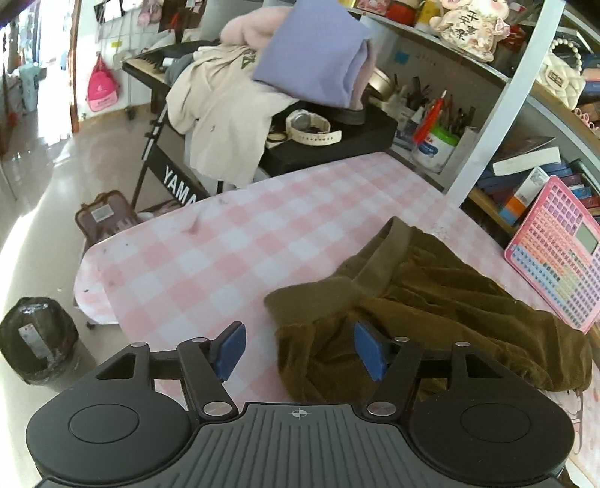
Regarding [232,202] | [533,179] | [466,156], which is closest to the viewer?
[232,202]

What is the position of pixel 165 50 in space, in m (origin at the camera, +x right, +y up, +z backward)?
(-0.481, 0.743, -0.702)

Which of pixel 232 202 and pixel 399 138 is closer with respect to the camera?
pixel 232 202

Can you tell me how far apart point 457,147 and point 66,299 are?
135.8 centimetres

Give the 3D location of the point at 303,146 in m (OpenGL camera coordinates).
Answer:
(0.005, 0.181, -0.425)

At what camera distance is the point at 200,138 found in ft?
1.490

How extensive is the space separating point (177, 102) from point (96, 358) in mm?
812

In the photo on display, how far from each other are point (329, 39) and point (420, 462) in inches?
21.29

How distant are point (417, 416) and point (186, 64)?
2.204 ft

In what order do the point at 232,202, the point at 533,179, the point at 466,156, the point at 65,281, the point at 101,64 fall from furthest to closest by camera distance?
the point at 101,64, the point at 65,281, the point at 466,156, the point at 533,179, the point at 232,202

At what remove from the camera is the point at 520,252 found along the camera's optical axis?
428 millimetres

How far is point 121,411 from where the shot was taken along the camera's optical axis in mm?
51

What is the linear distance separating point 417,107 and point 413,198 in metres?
0.363

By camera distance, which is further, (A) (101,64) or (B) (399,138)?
(A) (101,64)

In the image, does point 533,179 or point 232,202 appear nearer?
point 232,202

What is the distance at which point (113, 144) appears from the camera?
150.8 cm

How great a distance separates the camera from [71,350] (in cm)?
51.9

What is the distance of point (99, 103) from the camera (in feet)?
4.754

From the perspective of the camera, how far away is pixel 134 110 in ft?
5.820

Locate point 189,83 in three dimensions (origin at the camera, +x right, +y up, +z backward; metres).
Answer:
(-0.229, 0.361, -0.462)

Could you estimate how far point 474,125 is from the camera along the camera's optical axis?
0.571 m

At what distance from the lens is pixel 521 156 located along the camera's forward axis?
38.4cm

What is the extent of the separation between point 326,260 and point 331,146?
23.1cm
